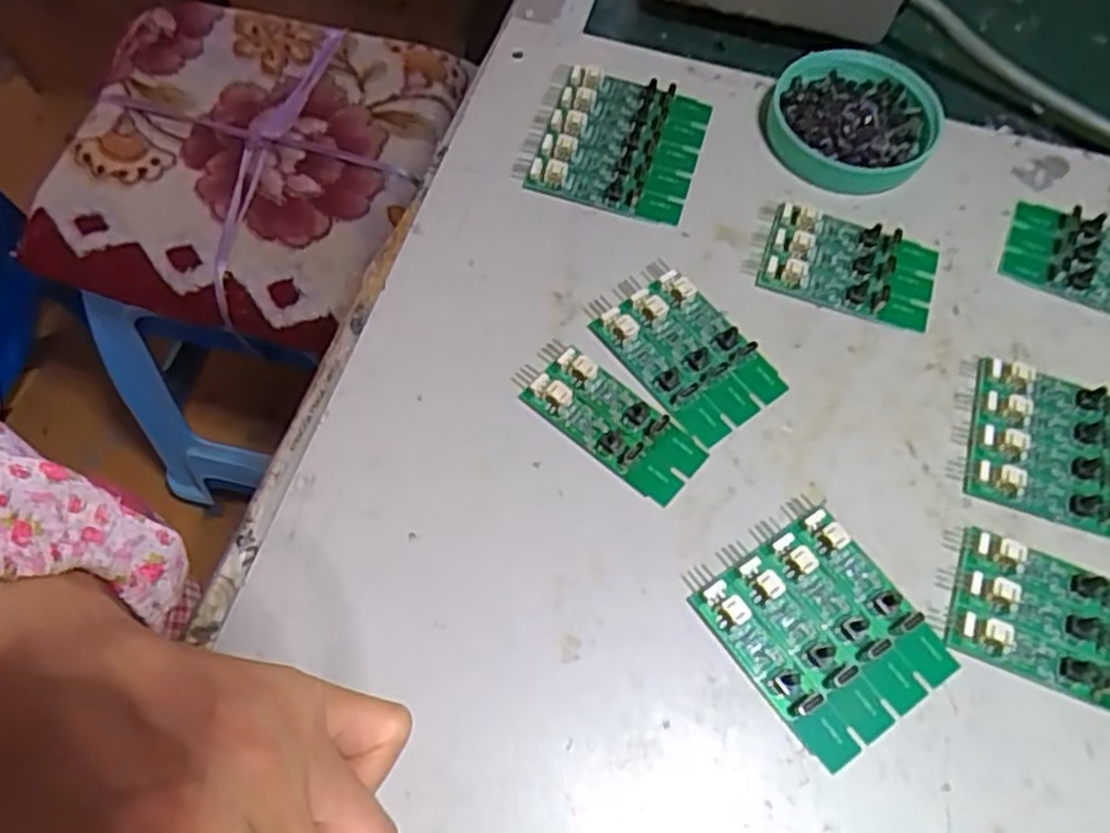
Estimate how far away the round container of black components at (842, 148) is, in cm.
31.1
